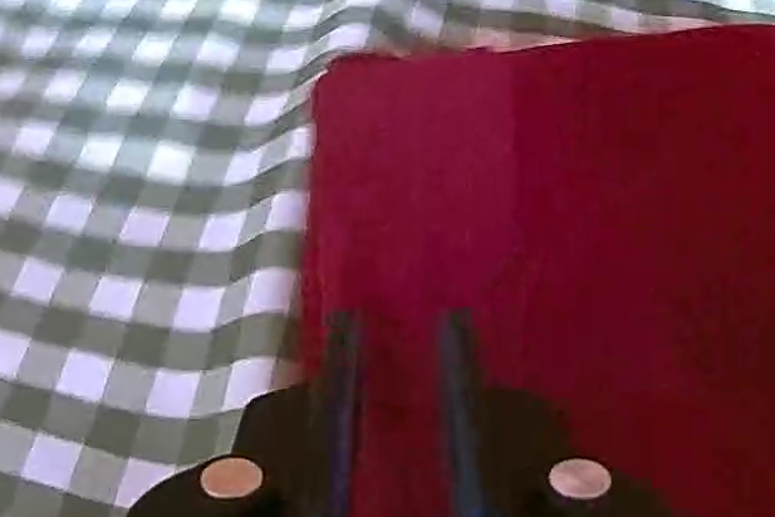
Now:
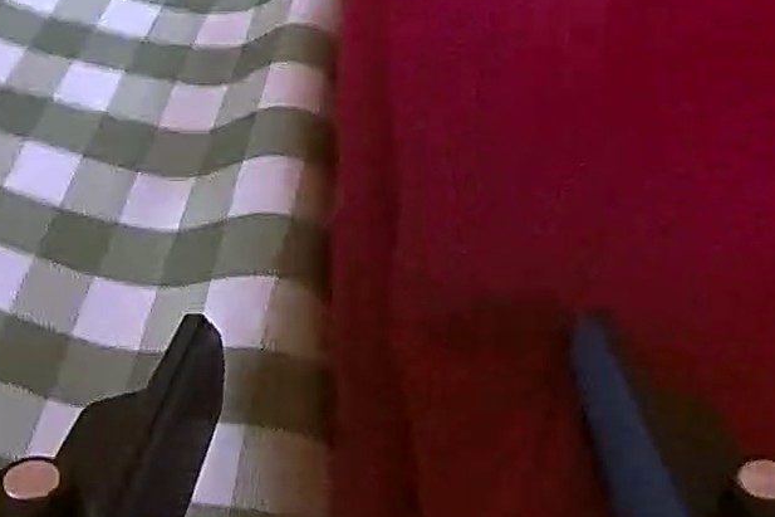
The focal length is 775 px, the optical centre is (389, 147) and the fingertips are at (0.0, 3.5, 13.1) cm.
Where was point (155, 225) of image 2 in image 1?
[172, 414]
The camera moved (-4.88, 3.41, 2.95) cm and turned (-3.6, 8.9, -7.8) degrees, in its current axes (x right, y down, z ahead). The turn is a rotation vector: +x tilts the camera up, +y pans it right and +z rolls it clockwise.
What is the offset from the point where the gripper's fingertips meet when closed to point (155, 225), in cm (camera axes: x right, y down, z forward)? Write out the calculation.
Same point in image 1: (172, 414)
Lens distortion: too large to triangulate
Estimated depth ≈ 16.4 cm
Right of the camera ≈ -5.1 cm
Down from the camera ≈ 1.7 cm
Offset = (right, down, depth) - fingertips = (-5.1, 1.7, 16.4) - (0.0, 3.5, 13.1) = (-5.1, -1.8, 3.3) cm
Between the fingers? no
